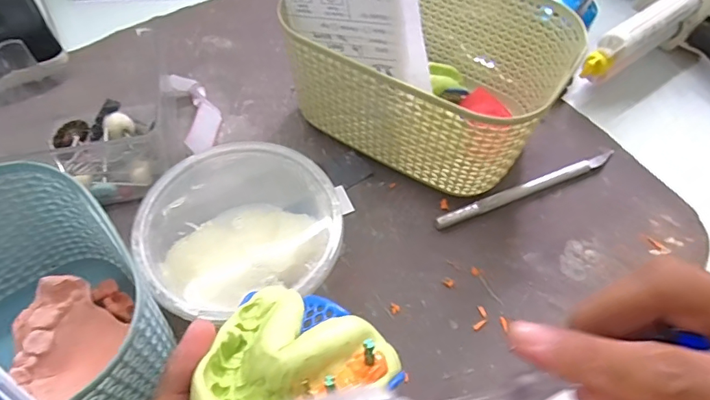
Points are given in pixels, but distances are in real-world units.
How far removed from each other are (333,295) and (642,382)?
6.23 inches

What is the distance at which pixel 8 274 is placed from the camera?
244 mm

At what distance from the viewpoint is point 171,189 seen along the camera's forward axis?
0.831 ft

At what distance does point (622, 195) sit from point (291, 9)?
242 millimetres

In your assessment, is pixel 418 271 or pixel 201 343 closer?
pixel 201 343

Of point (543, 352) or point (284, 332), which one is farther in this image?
point (284, 332)

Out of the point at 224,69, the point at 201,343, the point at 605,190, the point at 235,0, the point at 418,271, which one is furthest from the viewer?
the point at 235,0

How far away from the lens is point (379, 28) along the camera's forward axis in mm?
255

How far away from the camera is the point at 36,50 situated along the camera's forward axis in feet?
1.04

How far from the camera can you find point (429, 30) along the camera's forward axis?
346mm

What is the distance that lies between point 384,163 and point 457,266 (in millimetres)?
81

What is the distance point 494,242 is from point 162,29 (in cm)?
31.4

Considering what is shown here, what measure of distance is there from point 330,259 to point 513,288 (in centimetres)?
11.1

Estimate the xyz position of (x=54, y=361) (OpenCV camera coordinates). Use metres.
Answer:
(-0.141, 0.076, 0.221)

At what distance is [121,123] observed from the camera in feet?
1.01

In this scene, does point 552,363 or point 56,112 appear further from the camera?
point 56,112

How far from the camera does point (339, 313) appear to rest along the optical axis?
186 mm

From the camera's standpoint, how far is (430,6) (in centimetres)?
33.3

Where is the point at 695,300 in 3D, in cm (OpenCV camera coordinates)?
(10.8, 3.2, 14.9)

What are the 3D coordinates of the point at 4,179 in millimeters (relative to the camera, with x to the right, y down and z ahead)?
(-157, -9, 211)

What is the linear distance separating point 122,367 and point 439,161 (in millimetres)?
188

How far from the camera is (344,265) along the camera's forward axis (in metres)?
0.28

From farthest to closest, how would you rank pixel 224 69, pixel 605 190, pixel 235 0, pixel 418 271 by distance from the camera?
pixel 235 0, pixel 224 69, pixel 605 190, pixel 418 271
